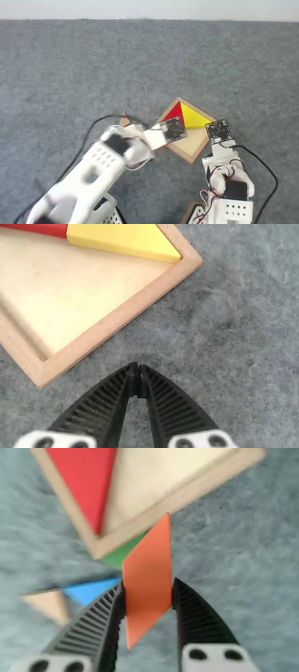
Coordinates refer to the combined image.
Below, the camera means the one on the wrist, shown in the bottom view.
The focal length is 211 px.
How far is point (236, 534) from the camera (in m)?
0.148
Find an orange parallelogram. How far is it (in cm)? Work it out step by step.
Location: (149, 555)
Endpoints: (123, 582), (171, 580)
Apparent span = sqrt((171 - 123)^2 + (582 - 580)^2) = 48 px
Real span ≈ 2.7 cm
Depth = focal length * real span / apparent span = 211 * 2.7 / 48 = 11.9 cm
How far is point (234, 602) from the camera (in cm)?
15.7
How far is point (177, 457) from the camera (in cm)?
13.7
